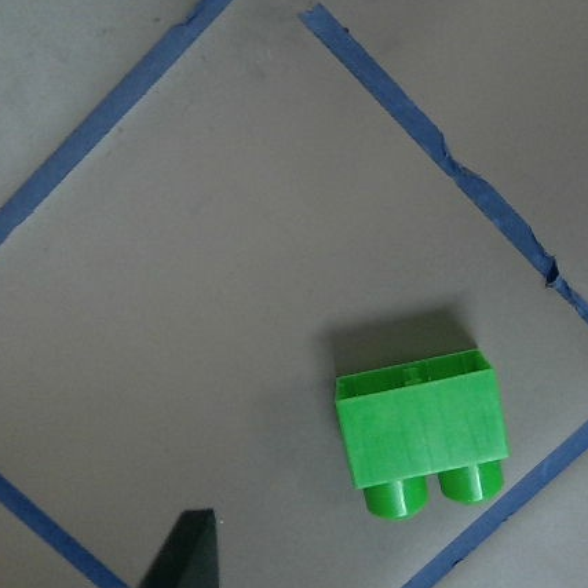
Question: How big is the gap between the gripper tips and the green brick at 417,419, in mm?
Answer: 85

